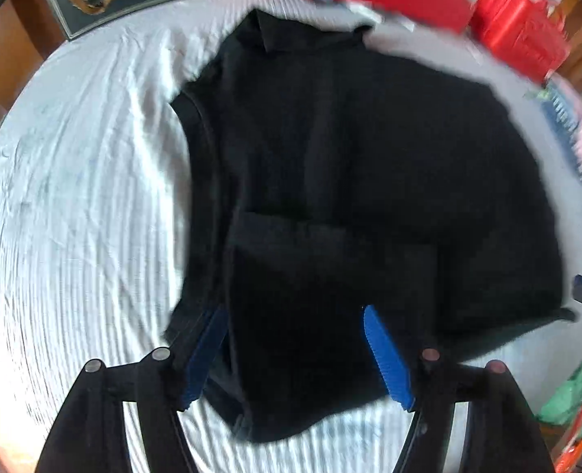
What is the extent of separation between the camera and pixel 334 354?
13.5 cm

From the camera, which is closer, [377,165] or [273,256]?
[273,256]

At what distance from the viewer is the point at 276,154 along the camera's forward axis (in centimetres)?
18.1

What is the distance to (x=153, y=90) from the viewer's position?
0.685 ft

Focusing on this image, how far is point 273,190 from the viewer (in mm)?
176

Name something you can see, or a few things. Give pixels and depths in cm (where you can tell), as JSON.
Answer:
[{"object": "red bag", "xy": [521, 33]}, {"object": "black collared shirt", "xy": [367, 176], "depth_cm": 17.9}, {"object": "white striped bed sheet", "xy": [74, 208]}]

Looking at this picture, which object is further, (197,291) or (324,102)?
(324,102)

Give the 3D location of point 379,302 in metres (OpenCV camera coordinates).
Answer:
(0.054, 0.040, 0.142)

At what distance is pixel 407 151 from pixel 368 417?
0.733ft

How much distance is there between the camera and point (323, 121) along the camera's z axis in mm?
188

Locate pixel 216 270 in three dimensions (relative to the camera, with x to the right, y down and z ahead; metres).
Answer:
(-0.049, 0.023, 0.160)

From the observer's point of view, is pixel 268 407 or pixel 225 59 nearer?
pixel 268 407

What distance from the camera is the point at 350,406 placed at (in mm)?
132

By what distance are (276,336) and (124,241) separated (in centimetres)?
14.4

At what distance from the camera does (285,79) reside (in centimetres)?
20.4

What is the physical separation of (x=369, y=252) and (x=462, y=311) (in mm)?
98

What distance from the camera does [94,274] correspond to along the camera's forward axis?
163mm

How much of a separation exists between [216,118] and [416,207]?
0.585 feet
